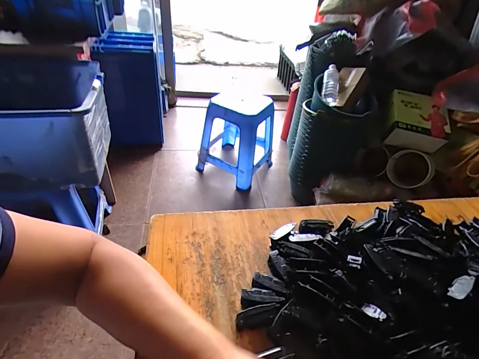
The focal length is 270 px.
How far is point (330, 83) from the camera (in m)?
1.175
